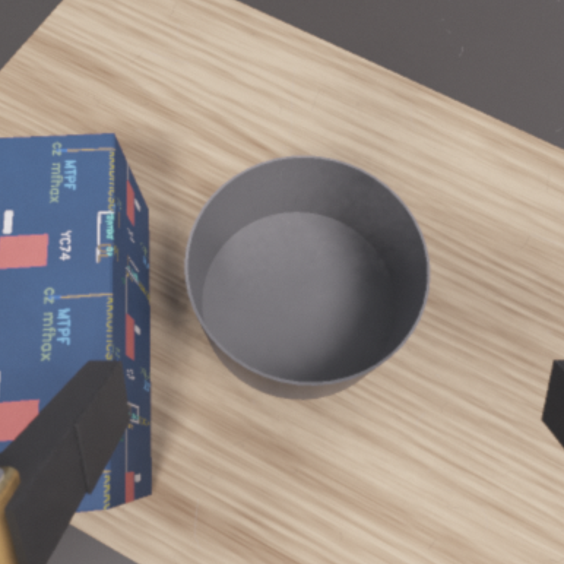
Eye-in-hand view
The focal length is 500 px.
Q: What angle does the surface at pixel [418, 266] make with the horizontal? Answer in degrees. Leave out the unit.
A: 90
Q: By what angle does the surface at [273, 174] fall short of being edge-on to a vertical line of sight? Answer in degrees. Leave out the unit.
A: 0
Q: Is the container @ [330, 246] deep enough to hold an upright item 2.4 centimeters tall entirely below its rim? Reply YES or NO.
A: YES
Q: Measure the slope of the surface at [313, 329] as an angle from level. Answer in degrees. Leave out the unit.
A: 0
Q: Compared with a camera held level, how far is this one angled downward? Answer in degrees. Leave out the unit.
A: 70
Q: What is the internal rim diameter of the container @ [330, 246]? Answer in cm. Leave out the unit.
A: 9.2
